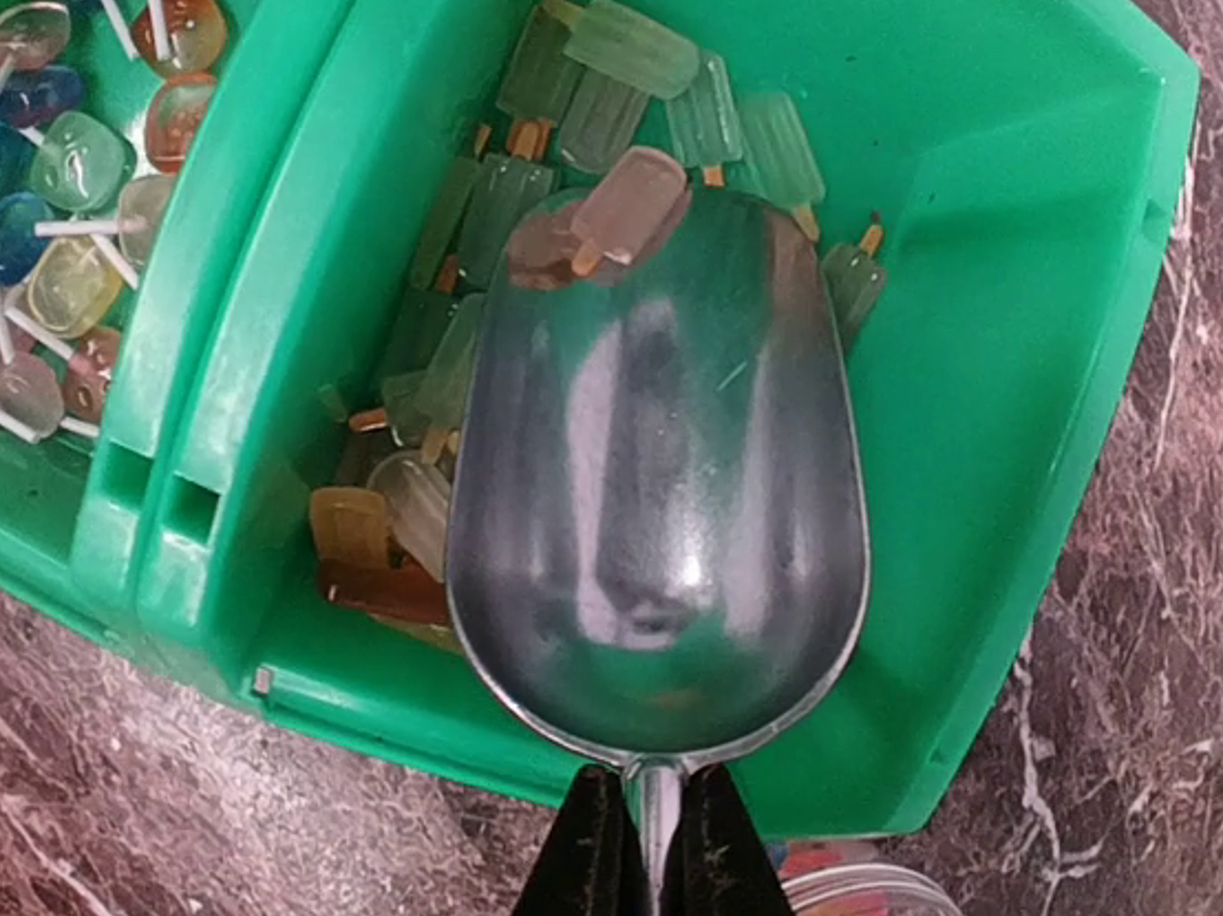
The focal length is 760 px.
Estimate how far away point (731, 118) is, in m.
0.158
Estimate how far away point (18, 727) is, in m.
0.132
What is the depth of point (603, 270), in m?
0.140
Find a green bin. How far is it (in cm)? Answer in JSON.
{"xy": [987, 96], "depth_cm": 13.4}
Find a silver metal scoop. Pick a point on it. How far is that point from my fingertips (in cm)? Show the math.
Where the fingertips would meet: at (649, 795), depth ≈ 9.4 cm
Silver metal scoop: at (658, 544), depth ≈ 11.2 cm
Forward = object depth − fingertip depth = 11.2 − 9.4 = 1.8 cm
Right of the fingertips ≈ 0.2 cm
Down from the fingertips ≈ -3.2 cm
Total distance = √(forward² + right² + down²) = √(1.8² + 0.2² + (-3.2)²) = 3.7 cm
